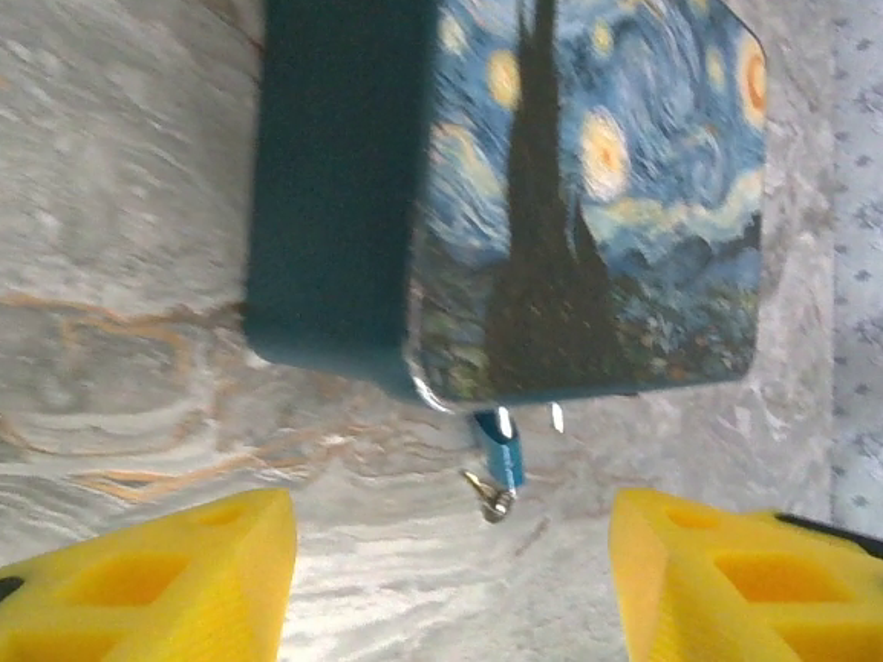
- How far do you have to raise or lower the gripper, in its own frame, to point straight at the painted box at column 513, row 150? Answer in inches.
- Move the gripper 2 inches up.
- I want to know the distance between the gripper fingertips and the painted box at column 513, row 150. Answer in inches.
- The painted box at column 513, row 150 is 3 inches away.
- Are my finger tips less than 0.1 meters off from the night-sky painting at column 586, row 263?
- yep
